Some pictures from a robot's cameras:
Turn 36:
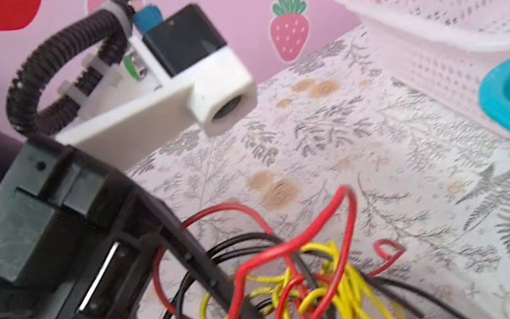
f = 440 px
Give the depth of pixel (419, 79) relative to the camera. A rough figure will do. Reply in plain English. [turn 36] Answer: I'd estimate 42 cm.
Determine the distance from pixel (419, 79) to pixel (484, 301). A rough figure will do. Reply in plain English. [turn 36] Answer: The distance is about 23 cm.
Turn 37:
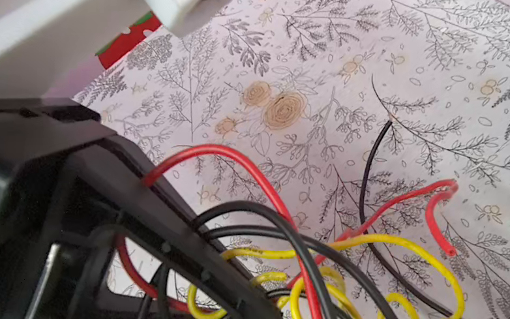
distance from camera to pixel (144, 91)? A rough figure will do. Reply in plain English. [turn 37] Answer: 49 cm, roughly.
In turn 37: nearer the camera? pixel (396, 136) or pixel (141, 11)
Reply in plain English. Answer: Pixel (141, 11) is closer.
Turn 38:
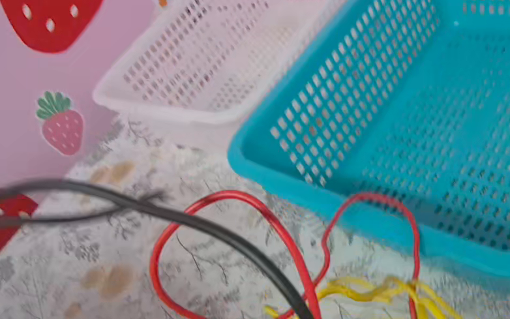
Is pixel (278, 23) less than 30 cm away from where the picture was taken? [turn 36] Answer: No
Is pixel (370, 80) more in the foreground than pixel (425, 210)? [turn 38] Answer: No
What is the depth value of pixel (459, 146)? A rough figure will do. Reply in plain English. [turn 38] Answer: The depth is 38 cm.
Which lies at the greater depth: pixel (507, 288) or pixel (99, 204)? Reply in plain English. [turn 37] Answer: The farther one is pixel (507, 288).
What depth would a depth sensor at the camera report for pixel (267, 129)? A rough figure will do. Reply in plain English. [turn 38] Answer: 38 cm.
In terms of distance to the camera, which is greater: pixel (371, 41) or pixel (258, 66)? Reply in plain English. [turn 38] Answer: I'd go with pixel (258, 66).
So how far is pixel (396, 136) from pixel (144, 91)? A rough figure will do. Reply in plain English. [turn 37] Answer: Around 29 cm, point to point.
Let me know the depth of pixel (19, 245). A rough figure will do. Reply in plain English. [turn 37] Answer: Roughly 12 cm.
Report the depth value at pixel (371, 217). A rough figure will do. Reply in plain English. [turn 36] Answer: Pixel (371, 217) sits about 34 cm away.
